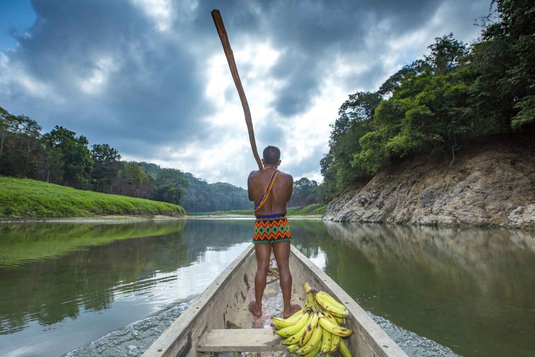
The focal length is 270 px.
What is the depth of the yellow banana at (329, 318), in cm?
210.4
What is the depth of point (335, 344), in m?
1.863
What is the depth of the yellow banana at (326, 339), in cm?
188.1
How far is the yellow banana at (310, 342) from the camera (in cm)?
187.0
